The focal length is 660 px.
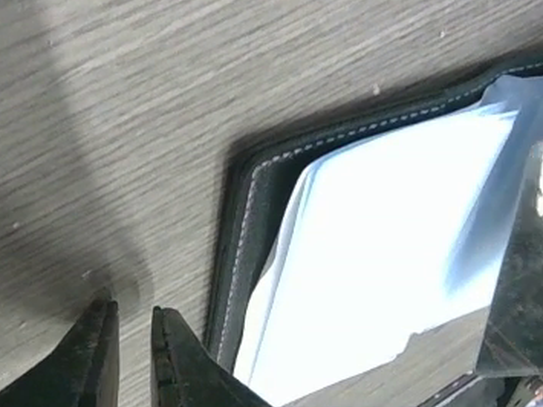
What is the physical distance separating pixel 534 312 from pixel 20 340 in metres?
0.145

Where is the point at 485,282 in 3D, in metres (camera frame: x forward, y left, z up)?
(0.240, -0.071, -0.027)

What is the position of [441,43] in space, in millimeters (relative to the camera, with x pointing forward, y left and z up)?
(163, -38, 36)

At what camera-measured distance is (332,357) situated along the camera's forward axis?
209 millimetres

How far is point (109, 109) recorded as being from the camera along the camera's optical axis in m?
0.112

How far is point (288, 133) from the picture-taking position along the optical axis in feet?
0.483

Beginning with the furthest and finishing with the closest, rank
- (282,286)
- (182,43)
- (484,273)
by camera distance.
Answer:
(484,273), (282,286), (182,43)

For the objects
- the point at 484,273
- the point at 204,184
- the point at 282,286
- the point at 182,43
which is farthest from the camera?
the point at 484,273

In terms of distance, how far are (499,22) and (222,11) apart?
8.5 cm

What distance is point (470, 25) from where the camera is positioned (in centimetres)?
16.6

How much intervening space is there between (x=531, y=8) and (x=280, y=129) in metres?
0.076

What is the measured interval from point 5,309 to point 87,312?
1.7 centimetres

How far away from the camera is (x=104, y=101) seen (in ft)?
0.363

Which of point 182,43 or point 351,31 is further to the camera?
point 351,31

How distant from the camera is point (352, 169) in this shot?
15.4 cm

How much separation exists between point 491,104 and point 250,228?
0.067 m

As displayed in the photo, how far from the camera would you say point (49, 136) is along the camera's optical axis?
0.352ft

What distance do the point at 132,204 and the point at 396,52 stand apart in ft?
0.224

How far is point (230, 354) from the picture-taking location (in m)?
0.180

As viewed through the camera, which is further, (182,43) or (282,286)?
(282,286)

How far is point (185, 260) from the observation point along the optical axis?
15.1 centimetres

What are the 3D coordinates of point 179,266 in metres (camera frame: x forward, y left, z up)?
(0.152, 0.021, -0.015)

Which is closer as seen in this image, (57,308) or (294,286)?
(57,308)
